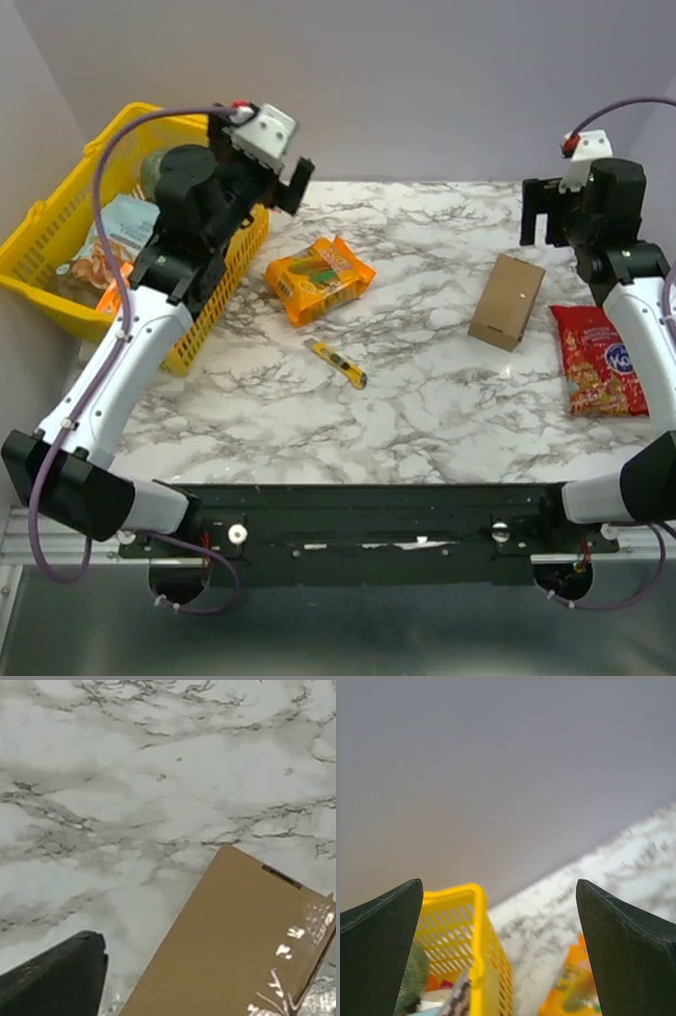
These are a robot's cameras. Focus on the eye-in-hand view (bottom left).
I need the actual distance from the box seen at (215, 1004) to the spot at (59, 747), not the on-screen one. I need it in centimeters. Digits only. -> 24.3
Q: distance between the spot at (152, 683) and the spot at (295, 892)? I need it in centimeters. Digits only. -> 22.6
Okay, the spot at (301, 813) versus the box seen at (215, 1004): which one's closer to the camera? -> box seen at (215, 1004)
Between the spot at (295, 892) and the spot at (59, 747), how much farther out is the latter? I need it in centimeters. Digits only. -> 10.4
